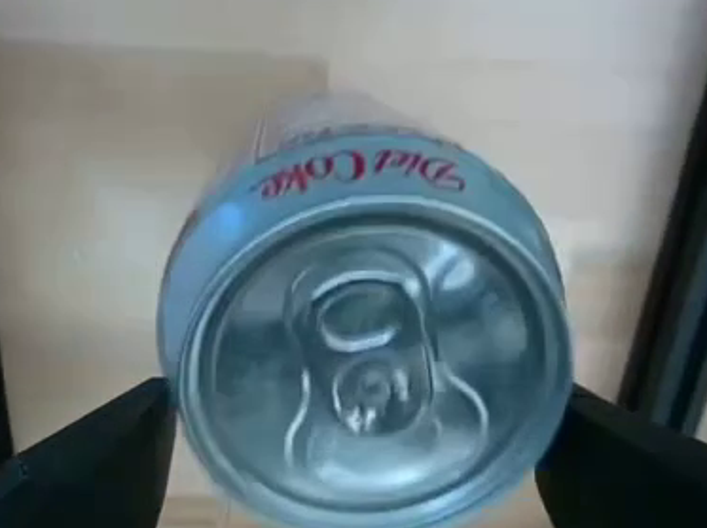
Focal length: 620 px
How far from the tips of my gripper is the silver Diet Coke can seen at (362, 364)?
1 inch from the fingertips.

